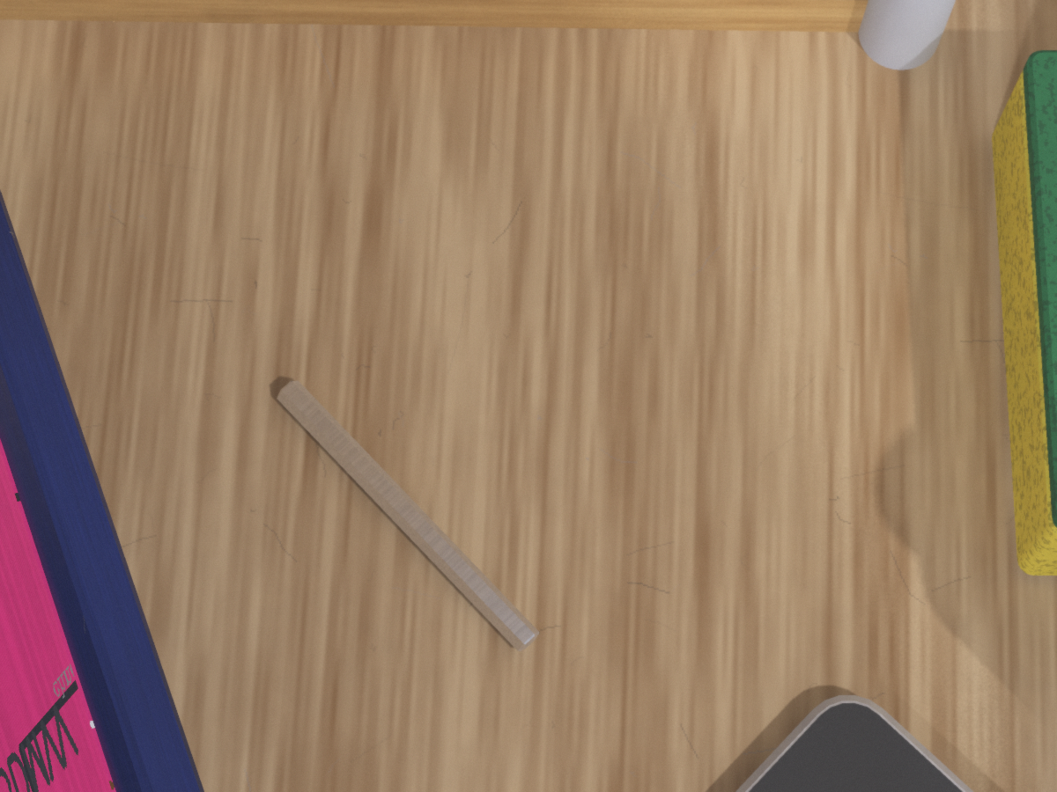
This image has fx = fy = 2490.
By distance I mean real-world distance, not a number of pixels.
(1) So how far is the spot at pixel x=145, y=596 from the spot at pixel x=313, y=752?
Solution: 0.049 metres
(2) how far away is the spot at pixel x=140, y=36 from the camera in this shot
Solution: 0.567 metres
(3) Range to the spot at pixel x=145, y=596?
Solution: 0.526 metres
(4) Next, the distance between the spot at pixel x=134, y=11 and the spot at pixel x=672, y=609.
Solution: 0.182 metres
